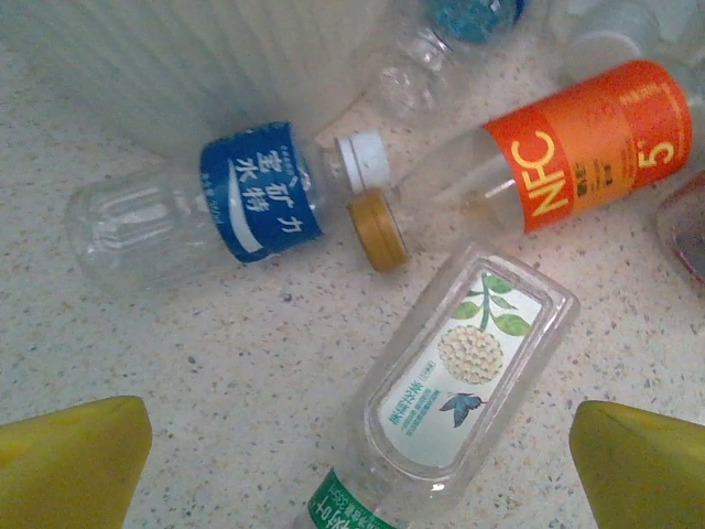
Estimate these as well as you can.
**Question:** Comparing the white cap at (364,151) with the blue-labelled bottle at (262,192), which is smaller in real life?
**Answer:** The white cap.

**Question:** Imagine sliding the blue-labelled bottle at (262,192) to where the white cap at (364,151) is: how far left/right, up/down and forward/back does it go, by the camera's axes? No need to be exact.
**Answer:** 2 inches to the right; 1 inch up; 0 inches forward.

